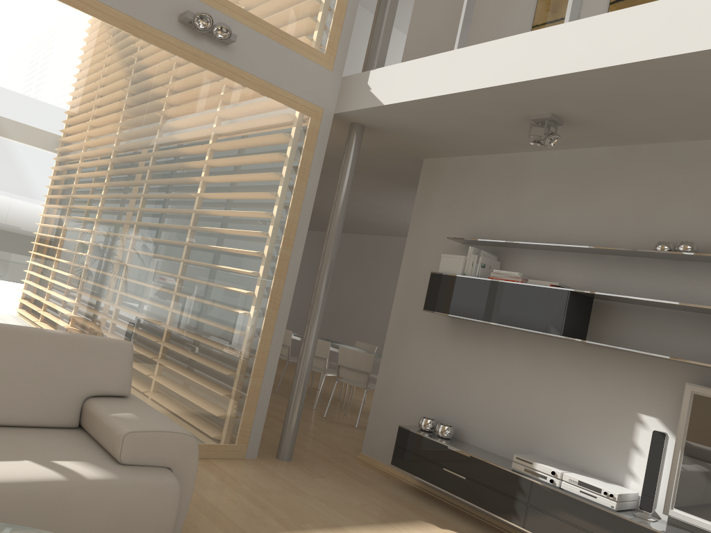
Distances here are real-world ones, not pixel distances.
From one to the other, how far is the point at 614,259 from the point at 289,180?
7.64 ft

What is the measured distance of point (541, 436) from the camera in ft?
13.5

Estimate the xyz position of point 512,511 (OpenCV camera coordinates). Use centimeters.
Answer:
(98, 153, 384)

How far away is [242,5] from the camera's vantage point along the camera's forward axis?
4.23 metres

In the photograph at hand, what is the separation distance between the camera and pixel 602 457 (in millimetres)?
3795

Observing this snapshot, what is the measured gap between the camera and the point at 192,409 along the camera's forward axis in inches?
167

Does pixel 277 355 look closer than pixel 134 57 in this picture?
No

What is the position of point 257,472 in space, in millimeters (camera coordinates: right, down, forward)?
(-676, 1431, 4267)

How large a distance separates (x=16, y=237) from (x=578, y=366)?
351 centimetres

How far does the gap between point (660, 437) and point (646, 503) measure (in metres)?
0.37

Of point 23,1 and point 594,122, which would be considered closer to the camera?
point 23,1

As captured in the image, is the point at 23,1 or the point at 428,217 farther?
the point at 428,217

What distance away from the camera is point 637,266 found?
3.88 m

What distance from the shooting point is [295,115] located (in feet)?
15.0

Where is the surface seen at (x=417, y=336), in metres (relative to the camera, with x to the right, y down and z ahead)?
(0.52, 0.59, 5.15)

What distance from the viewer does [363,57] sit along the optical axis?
28.5ft

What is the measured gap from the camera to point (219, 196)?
4.24 m

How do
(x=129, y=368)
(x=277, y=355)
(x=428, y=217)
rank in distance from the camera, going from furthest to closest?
(x=428, y=217)
(x=277, y=355)
(x=129, y=368)

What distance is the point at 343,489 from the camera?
431cm

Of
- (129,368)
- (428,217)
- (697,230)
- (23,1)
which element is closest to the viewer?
(129,368)

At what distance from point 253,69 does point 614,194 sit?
2608mm

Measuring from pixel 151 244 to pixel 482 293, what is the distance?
2.28 m

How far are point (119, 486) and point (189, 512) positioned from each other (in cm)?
103
